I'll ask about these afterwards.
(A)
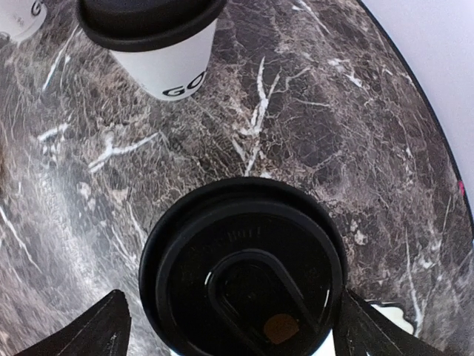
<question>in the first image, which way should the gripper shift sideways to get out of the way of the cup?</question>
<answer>right</answer>
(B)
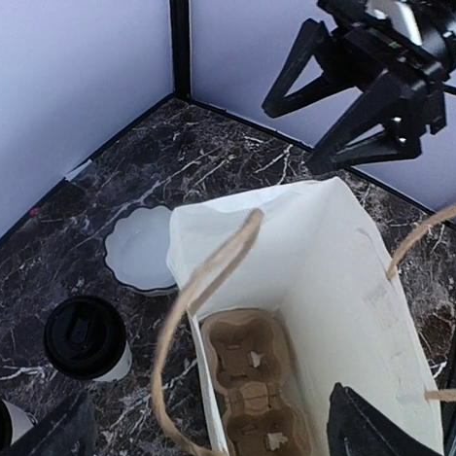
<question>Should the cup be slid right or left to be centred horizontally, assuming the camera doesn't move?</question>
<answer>right</answer>
